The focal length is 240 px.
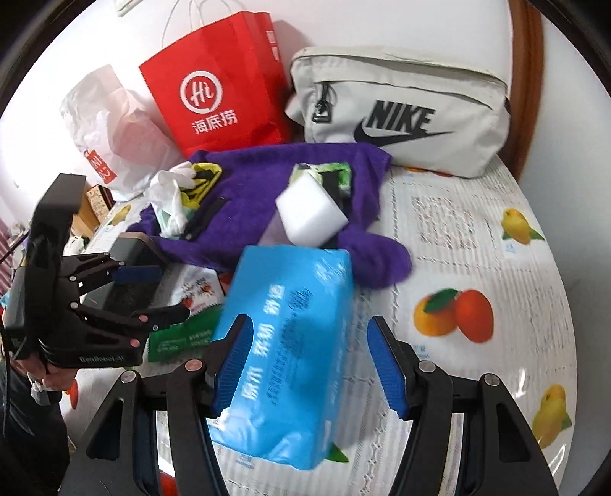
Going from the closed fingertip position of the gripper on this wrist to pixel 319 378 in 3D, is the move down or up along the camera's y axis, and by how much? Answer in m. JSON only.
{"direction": "down", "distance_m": 0.032}

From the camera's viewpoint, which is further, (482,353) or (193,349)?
(193,349)

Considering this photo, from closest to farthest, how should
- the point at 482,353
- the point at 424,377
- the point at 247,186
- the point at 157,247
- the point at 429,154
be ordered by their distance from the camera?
the point at 424,377
the point at 482,353
the point at 157,247
the point at 429,154
the point at 247,186

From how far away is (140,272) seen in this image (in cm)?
19.4

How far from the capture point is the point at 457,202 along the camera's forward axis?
25.7 centimetres

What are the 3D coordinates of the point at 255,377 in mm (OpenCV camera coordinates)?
(-33, 71, 126)

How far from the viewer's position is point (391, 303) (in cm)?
19.8

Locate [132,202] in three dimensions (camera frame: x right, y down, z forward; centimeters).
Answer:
(-42.5, -13.7, 43.0)

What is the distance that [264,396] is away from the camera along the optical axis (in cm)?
11.8

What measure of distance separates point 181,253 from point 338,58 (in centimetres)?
33.3

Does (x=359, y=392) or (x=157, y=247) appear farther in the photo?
(x=157, y=247)

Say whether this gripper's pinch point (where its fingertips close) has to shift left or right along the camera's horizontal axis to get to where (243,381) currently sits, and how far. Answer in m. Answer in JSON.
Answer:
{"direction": "left", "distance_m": 0.042}

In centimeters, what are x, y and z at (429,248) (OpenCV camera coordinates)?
(12.4, -1.1, 22.4)

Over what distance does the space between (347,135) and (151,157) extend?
1.290 ft

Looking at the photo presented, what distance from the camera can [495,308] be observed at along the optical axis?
171 millimetres

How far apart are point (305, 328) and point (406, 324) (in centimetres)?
9.7

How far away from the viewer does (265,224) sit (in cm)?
27.9

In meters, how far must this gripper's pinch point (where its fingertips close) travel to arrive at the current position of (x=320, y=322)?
0.013

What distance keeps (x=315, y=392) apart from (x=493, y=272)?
8.39 inches

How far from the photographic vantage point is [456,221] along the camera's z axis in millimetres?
240

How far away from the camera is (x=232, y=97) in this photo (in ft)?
0.996

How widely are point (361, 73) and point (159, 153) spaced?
414 mm

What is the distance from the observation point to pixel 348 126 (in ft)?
0.949

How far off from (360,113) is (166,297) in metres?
0.347

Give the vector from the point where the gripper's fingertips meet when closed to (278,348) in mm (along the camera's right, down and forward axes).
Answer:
(-20, 18, 5)

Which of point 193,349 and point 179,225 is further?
point 179,225

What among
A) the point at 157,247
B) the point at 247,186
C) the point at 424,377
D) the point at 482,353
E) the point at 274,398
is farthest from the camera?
the point at 247,186
